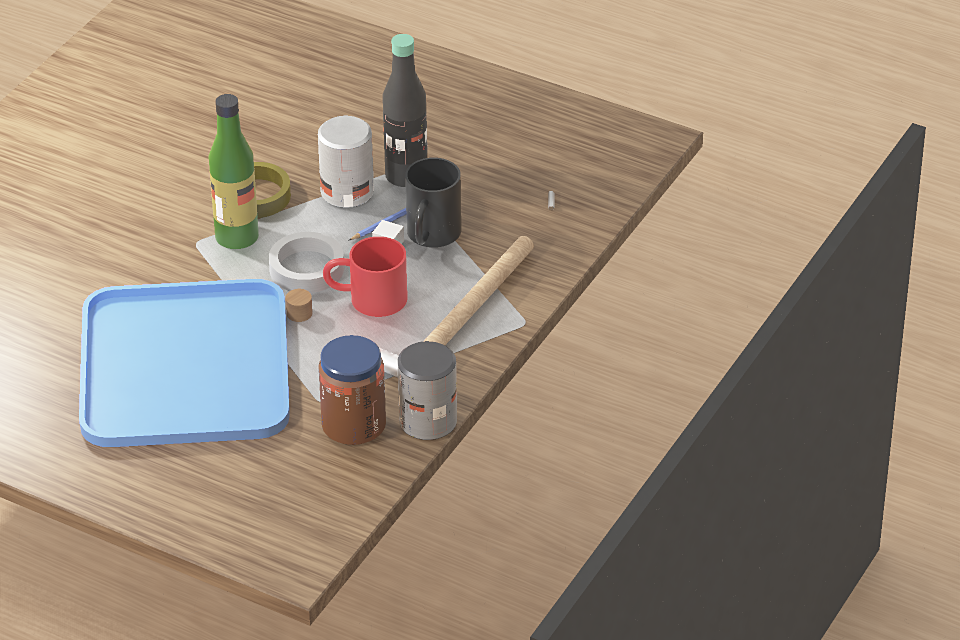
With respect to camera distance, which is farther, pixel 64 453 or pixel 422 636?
pixel 422 636

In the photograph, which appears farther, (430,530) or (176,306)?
(430,530)

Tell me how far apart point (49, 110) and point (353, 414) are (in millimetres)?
849

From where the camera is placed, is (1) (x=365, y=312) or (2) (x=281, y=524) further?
(1) (x=365, y=312)

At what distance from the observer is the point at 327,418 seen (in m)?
3.937

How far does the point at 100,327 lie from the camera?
412.3cm

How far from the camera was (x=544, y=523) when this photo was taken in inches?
190.15

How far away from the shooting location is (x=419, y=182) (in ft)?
13.968

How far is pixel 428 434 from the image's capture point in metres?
3.949

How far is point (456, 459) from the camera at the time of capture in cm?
493.9

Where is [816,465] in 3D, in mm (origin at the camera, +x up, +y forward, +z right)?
(-201, 4305, 466)

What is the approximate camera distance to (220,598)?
471.4cm

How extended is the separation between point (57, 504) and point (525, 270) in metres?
0.738

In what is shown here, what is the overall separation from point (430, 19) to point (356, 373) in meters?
2.063

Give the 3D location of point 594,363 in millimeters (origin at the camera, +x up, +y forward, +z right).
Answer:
(-71, 5109, 188)

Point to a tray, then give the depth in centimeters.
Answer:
(183, 363), 406.8 centimeters

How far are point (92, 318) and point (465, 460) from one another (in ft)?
3.170

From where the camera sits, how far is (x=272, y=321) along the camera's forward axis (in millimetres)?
4130
